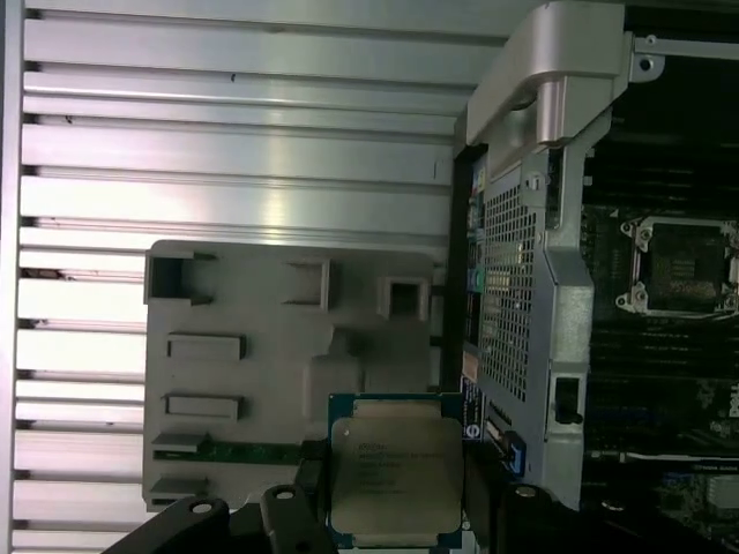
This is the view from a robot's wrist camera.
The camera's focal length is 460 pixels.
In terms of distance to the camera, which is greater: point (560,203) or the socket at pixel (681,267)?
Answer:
My answer is the socket at pixel (681,267).
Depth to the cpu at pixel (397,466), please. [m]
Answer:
The cpu at pixel (397,466) sits about 0.143 m away.
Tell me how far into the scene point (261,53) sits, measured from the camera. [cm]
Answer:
That's 35.1 cm.
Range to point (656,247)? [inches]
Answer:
13.5 in or so.
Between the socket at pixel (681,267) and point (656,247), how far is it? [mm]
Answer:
Looks like 25 mm.
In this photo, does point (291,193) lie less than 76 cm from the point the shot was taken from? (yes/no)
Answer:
Yes
